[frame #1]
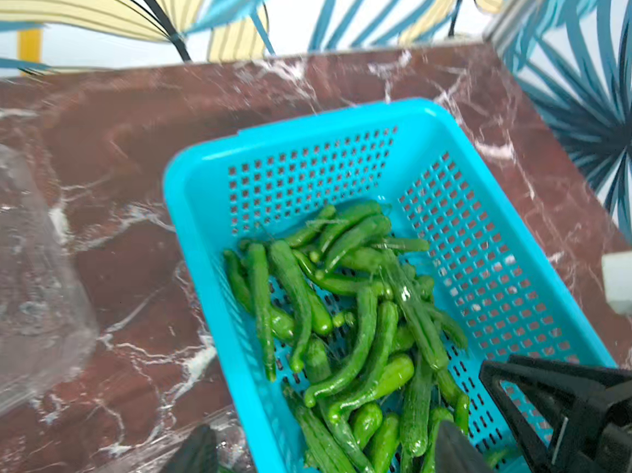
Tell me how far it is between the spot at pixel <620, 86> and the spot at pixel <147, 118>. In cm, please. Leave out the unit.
63.8
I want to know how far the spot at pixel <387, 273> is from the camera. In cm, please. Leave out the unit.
34.6
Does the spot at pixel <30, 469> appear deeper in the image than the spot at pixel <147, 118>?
No.
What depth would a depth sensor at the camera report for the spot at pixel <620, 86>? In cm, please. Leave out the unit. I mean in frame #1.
52.0
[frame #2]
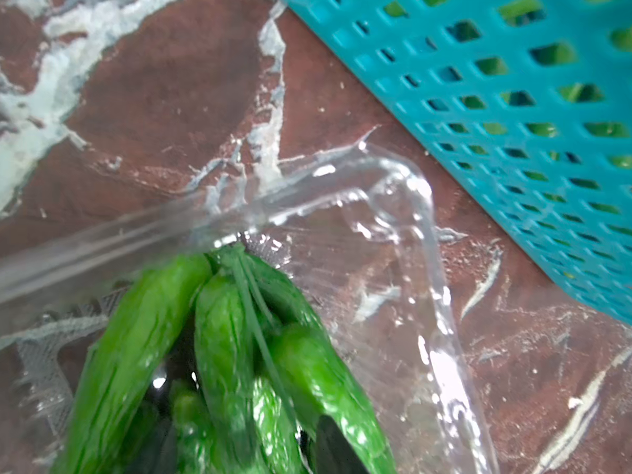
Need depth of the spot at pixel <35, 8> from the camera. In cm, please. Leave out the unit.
8.7
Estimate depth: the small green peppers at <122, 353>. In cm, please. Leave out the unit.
8.9
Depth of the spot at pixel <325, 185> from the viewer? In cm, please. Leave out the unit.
14.0
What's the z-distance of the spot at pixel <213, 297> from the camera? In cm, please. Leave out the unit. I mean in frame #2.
9.8
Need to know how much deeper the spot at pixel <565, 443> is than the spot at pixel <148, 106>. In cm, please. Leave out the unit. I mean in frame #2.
12.5
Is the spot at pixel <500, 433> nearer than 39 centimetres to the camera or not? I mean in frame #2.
Yes.
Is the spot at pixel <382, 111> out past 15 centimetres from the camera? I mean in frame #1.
Yes.
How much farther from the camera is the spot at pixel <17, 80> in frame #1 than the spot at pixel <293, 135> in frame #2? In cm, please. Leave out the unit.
23.4
